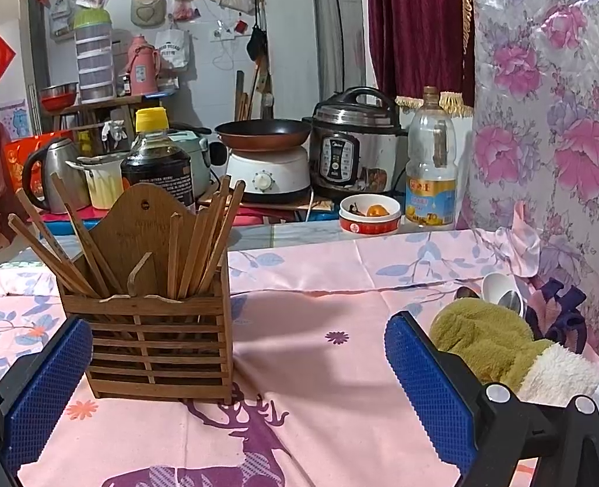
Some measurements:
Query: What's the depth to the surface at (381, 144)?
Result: 87.9 cm
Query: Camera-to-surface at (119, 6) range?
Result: 178.3 cm
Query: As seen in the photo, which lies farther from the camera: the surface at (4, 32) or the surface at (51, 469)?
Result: The surface at (4, 32)
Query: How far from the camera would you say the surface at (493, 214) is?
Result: 62.6 cm
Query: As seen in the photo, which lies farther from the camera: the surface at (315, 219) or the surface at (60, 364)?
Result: The surface at (315, 219)
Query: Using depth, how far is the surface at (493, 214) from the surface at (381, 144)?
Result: 36.3 cm
